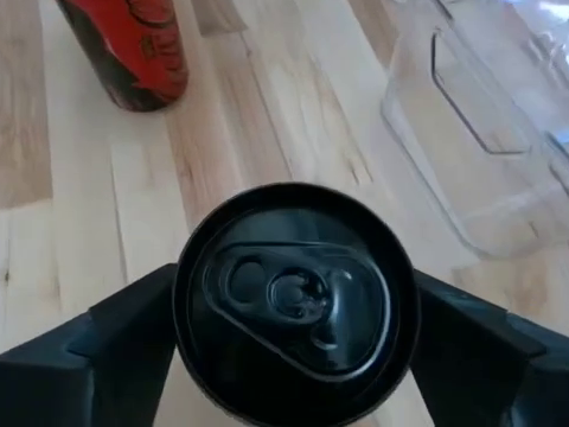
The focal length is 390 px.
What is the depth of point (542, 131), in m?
0.28
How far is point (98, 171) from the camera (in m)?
0.28
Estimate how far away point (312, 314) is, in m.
0.08
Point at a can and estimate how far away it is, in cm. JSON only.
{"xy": [126, 29], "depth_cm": 21.8}
